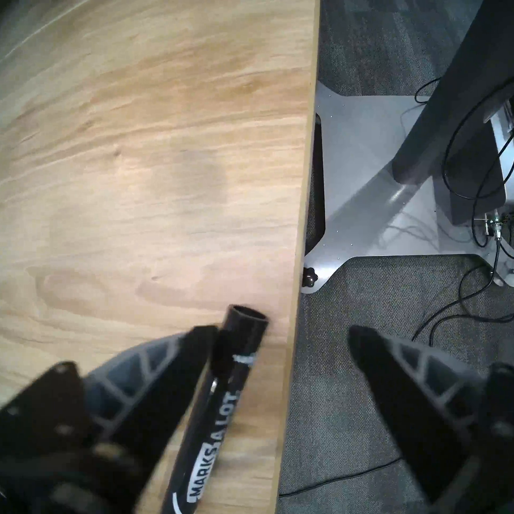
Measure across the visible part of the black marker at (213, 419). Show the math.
Actual span ≈ 1.6 cm
Edges: (192, 412), (228, 425)
Apparent span = √((228 − 192)² + (425 − 412)²) = 38 px
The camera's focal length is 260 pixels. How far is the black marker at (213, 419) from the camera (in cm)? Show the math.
Distance = focal length × actual span / apparent span = 260 × 1.6 / 38 = 10.9 cm
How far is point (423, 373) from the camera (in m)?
0.076
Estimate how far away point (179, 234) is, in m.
0.129
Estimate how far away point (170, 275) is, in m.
0.128
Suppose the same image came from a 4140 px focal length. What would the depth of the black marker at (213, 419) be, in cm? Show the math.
Distance = focal length × actual span / apparent span = 4140 × 1.6 / 38 = 174.3 cm
